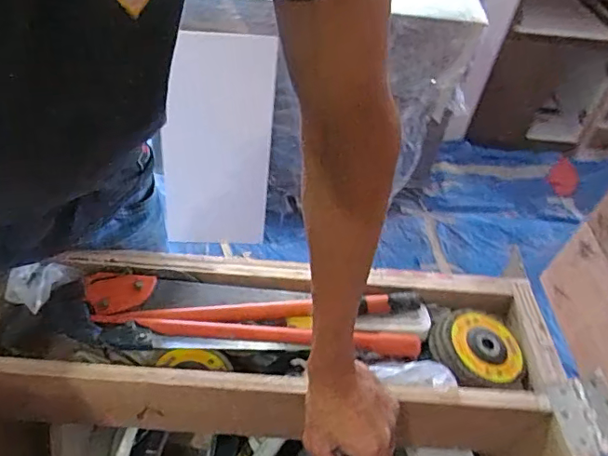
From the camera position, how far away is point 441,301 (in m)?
0.660

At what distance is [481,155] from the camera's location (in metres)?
2.099

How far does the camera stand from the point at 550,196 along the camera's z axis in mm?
1927

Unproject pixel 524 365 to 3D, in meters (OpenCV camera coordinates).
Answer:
(0.250, 0.157, 0.610)

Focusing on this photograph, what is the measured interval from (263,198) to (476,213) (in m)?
0.773

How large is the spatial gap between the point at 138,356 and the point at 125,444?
0.155 metres

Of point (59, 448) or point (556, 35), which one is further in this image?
point (556, 35)

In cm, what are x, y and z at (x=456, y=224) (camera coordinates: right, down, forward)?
(50.4, -1.1, 176.1)

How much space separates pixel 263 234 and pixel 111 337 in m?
1.080

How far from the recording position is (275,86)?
138.0 cm

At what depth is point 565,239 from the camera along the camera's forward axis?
1809 mm

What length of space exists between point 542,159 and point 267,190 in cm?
114.4

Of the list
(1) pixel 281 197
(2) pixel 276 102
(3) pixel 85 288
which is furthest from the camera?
(1) pixel 281 197

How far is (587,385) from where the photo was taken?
1.871 feet

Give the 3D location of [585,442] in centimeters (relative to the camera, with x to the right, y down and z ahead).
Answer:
(28.4, 21.8, 54.7)

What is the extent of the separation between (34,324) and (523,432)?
0.559 meters

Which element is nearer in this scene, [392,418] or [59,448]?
[392,418]

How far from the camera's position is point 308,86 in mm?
327

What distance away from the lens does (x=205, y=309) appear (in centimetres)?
60.9

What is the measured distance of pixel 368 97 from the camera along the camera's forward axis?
338 mm

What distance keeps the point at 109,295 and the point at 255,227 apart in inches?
38.33

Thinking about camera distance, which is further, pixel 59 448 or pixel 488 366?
pixel 59 448

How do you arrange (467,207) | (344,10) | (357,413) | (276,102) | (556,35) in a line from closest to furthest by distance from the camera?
(344,10) < (357,413) < (276,102) < (467,207) < (556,35)
